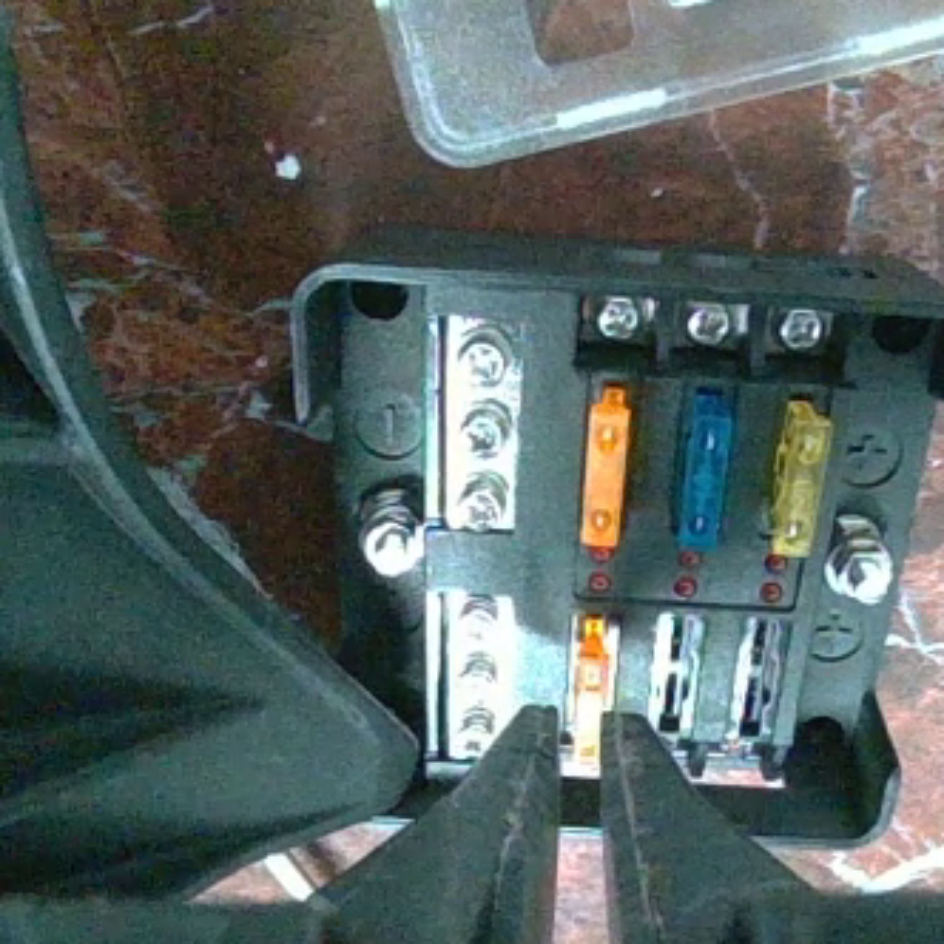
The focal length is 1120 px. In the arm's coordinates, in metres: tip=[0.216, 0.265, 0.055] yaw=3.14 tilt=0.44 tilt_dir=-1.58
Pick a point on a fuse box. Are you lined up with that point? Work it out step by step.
Fuse box: at (638, 558)
Going straight down, the gripper lands at: (548, 666)
Offset right in the image ≈ 0.013 m
Offset up in the image ≈ 0.017 m
Image right, in the arm's axes = (cos(yaw), sin(yaw)) = (cos(3.14), sin(3.14)) = (-1.000, 0.002)
Image up, in the arm's axes = (-sin(yaw), cos(yaw)) = (-0.002, -1.000)
Move = offset right × image right + offset up × image up = 0.013 × (-1.000, 0.002) + 0.017 × (-0.002, -1.000) = (-0.013, -0.017) m
Goal = tip + move = (0.216, 0.265) + (-0.013, -0.017) = (0.203, 0.248) m
Distance to move = √((-0.013)² + (-0.017)²) = 0.021 m
Lined up (within 0.02 m)? 0.021 ≥ 0.02, so no
